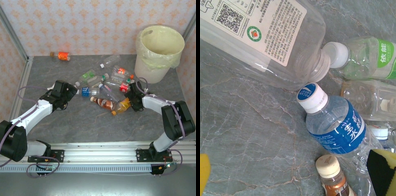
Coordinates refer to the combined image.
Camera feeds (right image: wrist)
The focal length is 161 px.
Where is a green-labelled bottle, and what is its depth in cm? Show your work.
Pixel: (373, 57)
Opposite edges: (370, 36), (371, 78)
Apparent size = √((371 − 370)² + (78 − 36)²) = 42 px
Real size ≈ 5.4 cm
Distance = focal length × real size / apparent size = 161 × 5.4 / 42 = 20.7 cm
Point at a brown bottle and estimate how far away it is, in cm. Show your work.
Pixel: (332, 175)
Opposite edges: (322, 184), (343, 173)
Apparent size = √((343 − 322)² + (184 − 173)²) = 24 px
Real size ≈ 3.3 cm
Distance = focal length × real size / apparent size = 161 × 3.3 / 24 = 22.1 cm
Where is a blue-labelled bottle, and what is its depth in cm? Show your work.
Pixel: (336, 124)
Opposite edges: (322, 145), (355, 110)
Apparent size = √((355 − 322)² + (145 − 110)²) = 48 px
Real size ≈ 5.7 cm
Distance = focal length × real size / apparent size = 161 × 5.7 / 48 = 19.1 cm
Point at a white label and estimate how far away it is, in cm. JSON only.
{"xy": [259, 36], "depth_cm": 13.0}
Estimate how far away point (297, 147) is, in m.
0.222
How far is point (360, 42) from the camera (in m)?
0.203
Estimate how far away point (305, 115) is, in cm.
22.5
